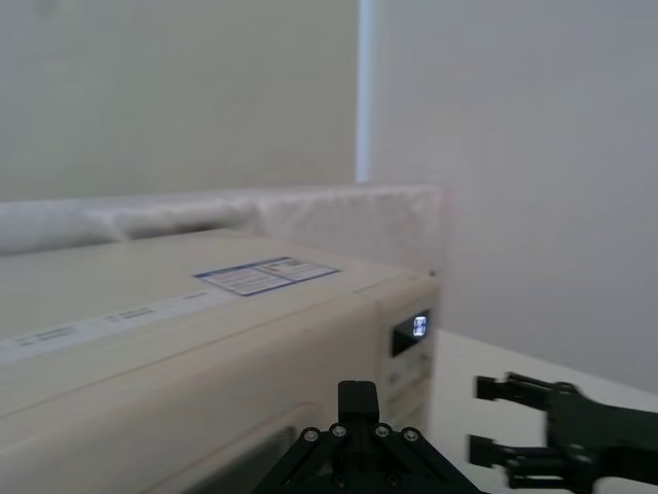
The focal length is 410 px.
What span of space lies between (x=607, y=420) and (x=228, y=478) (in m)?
0.25

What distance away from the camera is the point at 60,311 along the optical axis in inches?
8.79

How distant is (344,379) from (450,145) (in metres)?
0.73

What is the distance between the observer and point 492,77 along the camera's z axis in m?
0.79

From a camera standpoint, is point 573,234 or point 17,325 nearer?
point 17,325

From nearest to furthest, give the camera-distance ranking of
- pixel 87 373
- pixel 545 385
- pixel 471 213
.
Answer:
pixel 87 373 → pixel 545 385 → pixel 471 213

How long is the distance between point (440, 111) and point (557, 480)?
751 millimetres

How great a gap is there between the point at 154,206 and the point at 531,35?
709 mm

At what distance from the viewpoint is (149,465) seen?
0.496ft

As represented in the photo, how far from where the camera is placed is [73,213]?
39.0 cm

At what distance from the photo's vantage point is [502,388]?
332 millimetres

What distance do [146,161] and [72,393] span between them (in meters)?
0.47

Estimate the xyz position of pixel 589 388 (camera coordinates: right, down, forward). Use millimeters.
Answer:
(402, 221, 632)

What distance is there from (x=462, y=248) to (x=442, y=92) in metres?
0.33

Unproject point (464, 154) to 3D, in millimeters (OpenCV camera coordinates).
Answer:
(273, -192, 846)

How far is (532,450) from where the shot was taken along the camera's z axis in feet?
0.84

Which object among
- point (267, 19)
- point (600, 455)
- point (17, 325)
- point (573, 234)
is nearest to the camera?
point (17, 325)

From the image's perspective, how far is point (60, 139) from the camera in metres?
0.47

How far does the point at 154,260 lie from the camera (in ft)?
1.12

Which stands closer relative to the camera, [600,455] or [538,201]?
[600,455]

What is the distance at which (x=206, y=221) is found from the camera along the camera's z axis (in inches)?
19.57

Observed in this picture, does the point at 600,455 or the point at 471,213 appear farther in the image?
the point at 471,213

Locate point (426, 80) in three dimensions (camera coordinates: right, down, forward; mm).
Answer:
(199, -354, 864)
